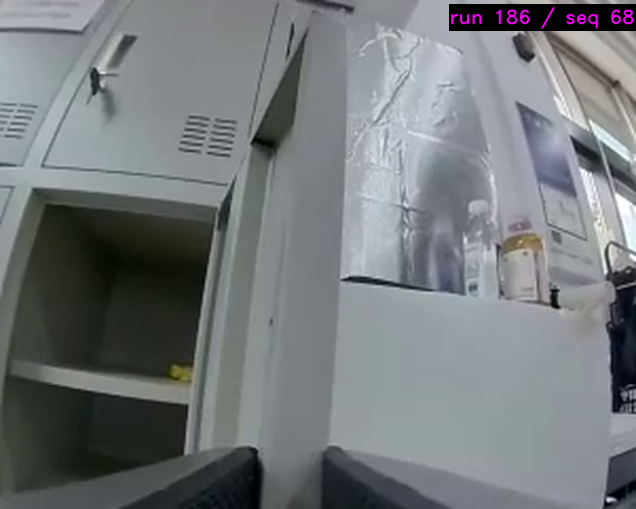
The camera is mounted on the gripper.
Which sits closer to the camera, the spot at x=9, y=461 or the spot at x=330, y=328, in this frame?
The spot at x=330, y=328 is in front.

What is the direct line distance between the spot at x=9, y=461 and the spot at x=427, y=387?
50.1 centimetres

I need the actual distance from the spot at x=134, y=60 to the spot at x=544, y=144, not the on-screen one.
Somewhere around 173.0 centimetres.

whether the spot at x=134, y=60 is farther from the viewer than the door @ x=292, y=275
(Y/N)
Y

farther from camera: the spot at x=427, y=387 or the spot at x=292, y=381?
My answer is the spot at x=427, y=387.

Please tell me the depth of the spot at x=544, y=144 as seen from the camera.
It's roughly 141.0 centimetres from the lens.

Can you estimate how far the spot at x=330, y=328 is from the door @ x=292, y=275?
About 2.2 centimetres.

